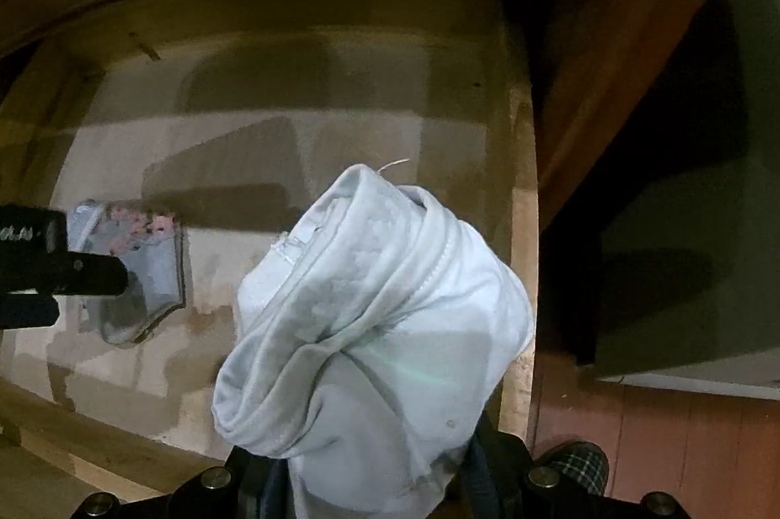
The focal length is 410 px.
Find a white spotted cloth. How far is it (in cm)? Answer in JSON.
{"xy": [383, 321], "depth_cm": 9.6}
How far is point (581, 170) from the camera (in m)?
0.175
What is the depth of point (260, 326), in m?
0.091
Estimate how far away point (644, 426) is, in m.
0.428
